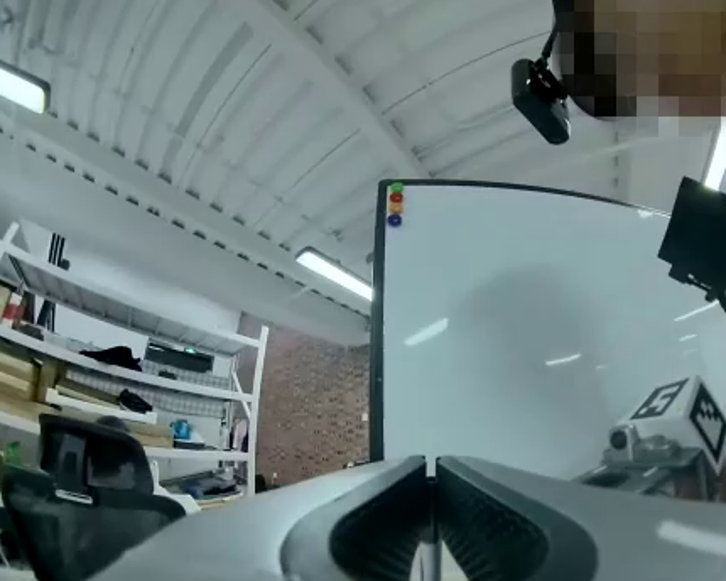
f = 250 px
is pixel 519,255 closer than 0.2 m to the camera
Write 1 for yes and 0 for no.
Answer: 0
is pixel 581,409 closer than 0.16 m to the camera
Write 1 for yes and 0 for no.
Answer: 0
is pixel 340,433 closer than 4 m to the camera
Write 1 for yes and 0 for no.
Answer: 1
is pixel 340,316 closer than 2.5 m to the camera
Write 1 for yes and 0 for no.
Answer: 0
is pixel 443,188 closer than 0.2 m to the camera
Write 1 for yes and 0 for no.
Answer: 0
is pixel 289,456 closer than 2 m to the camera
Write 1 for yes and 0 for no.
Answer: 0
